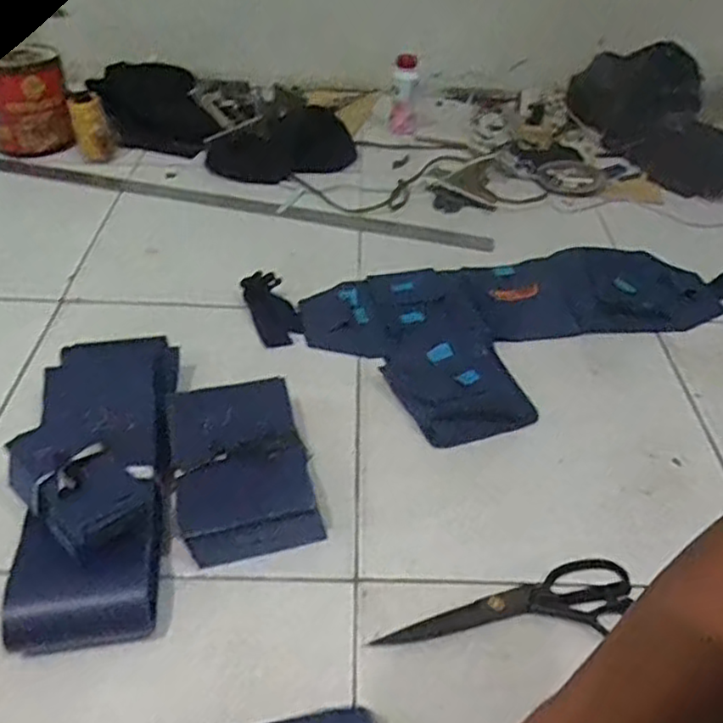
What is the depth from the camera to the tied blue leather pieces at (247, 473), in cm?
67.6
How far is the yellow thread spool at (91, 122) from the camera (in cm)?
115.3
